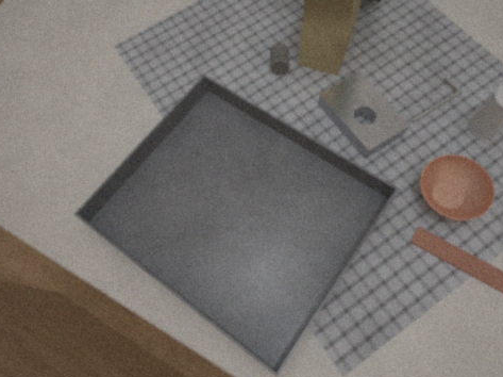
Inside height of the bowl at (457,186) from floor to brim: 24 mm
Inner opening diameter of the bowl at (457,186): 79 mm
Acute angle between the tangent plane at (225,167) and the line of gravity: 90°
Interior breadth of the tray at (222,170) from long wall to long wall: 236 mm
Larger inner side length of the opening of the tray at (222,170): 283 mm
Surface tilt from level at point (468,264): 1°
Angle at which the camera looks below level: 67°
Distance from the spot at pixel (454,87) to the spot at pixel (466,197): 160 mm
